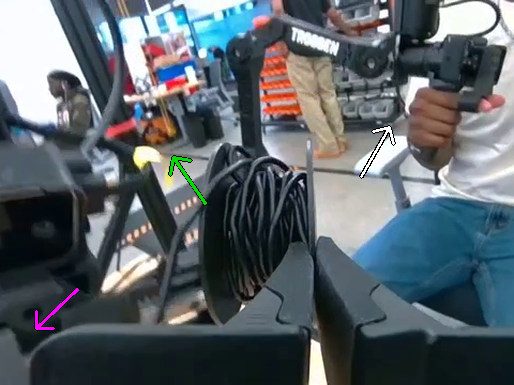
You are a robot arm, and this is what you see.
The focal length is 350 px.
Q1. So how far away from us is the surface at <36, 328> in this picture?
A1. 146 mm

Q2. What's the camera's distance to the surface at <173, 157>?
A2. 4665 mm

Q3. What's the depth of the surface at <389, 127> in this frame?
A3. 3387 mm

